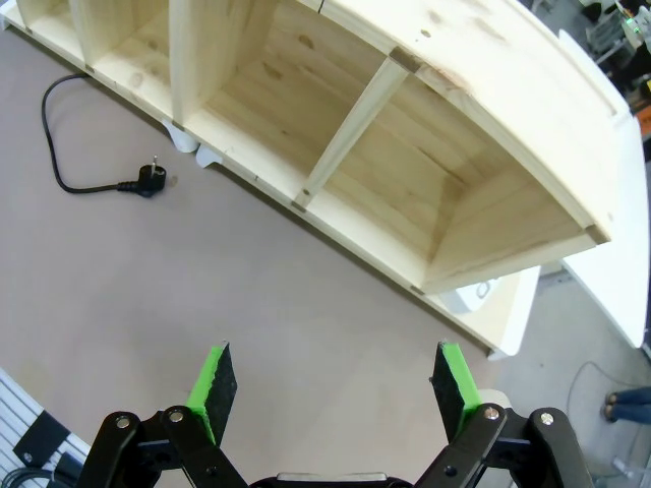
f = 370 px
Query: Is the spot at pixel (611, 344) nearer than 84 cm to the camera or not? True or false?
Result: False
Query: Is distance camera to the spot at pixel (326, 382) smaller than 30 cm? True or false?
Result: False
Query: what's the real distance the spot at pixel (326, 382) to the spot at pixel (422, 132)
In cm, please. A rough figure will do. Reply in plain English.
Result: Measured point to point, the spot at pixel (326, 382) and the spot at pixel (422, 132) are 36 cm apart.
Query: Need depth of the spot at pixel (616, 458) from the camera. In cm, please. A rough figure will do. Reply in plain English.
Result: The camera depth at the spot at pixel (616, 458) is 181 cm.
